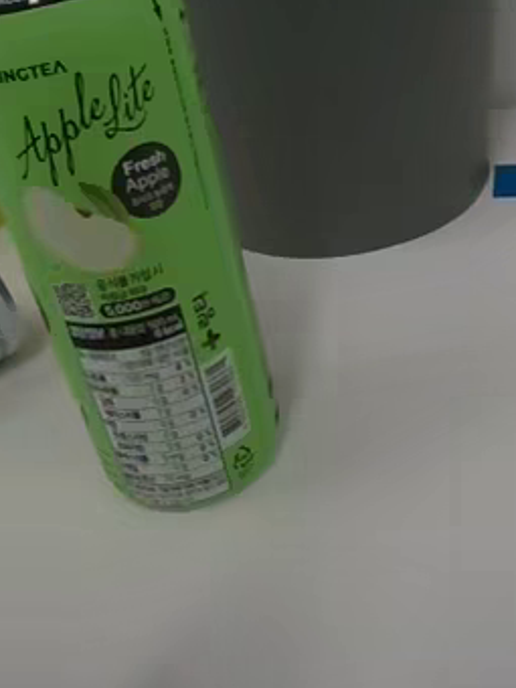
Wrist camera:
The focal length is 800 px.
- From the camera, how far is the green plastic bottle at [106, 179]?
a) 27.2 centimetres
b) 19.3 centimetres
- b
- Identify the one closer to the camera: the spot at pixel [47, 245] or the spot at pixel [112, 599].
a) the spot at pixel [112, 599]
b) the spot at pixel [47, 245]
- b
- Give the depth of the spot at pixel [255, 361] relative to the camera.
a) 25.1 centimetres
b) 42.4 centimetres
c) 71.6 centimetres
d) 120.8 centimetres
- a
- Estimate the distance that separates the green plastic bottle at [106, 179] and the spot at pixel [47, 245].
a) 2.6 centimetres
b) 3.9 centimetres
c) 8.7 centimetres
d) 5.8 centimetres
- a
- Given the spot at pixel [512, 359] and the spot at pixel [233, 599], return the one closer to the camera.
a) the spot at pixel [233, 599]
b) the spot at pixel [512, 359]
- a
- i need the depth for the spot at pixel [332, 156]
a) 34.0 centimetres
b) 125.0 centimetres
c) 239.7 centimetres
d) 65.2 centimetres
- a
- Give me the range from the camera to the spot at pixel [177, 450].
a) 24.6 centimetres
b) 15.7 centimetres
- a
